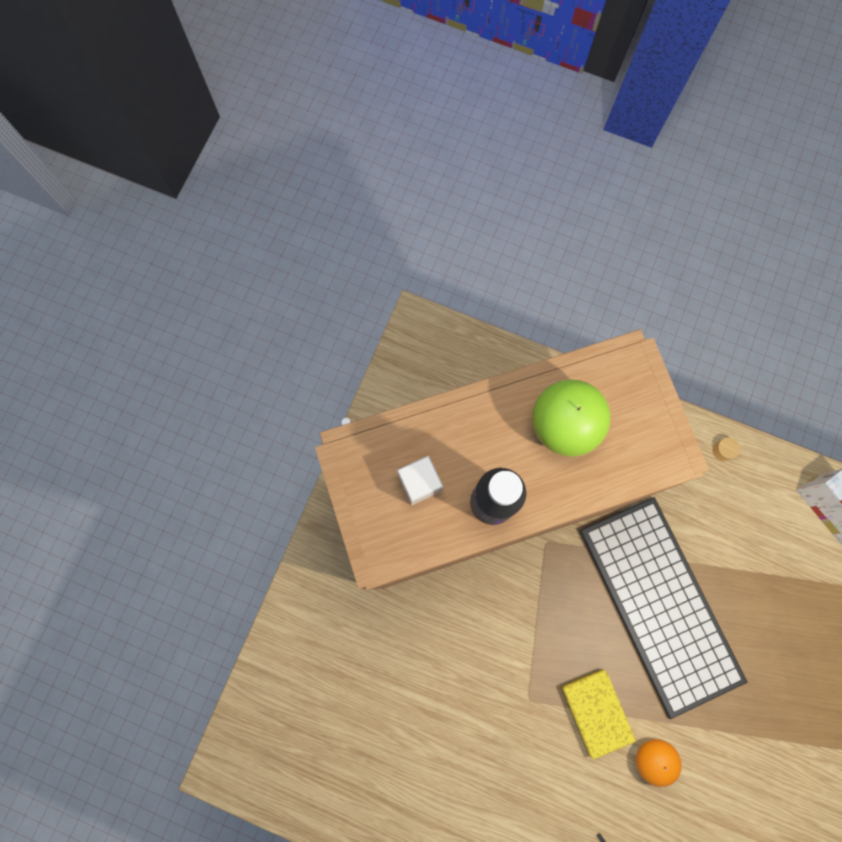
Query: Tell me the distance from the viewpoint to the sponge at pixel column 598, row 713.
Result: 1.096 m
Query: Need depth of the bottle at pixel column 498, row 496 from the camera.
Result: 0.693 m
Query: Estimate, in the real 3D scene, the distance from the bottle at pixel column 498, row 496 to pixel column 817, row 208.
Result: 1.882 m
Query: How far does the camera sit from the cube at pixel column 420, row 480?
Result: 0.783 m
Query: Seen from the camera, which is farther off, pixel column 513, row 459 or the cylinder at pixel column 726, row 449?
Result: the cylinder at pixel column 726, row 449
